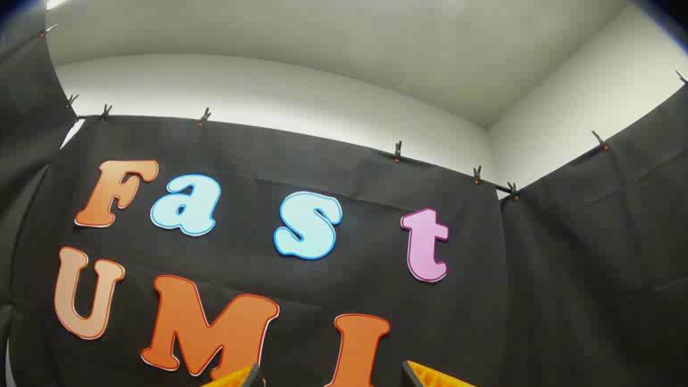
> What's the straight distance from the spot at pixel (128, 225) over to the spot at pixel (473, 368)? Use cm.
103.7 cm.
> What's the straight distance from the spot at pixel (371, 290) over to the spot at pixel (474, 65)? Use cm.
169.8 cm.
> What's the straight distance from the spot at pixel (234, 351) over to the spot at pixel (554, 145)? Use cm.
174.2 cm.
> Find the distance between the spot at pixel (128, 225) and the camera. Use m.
0.598 m.
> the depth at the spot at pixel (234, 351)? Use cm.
48.6 cm.
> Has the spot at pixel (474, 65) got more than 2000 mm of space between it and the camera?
No.
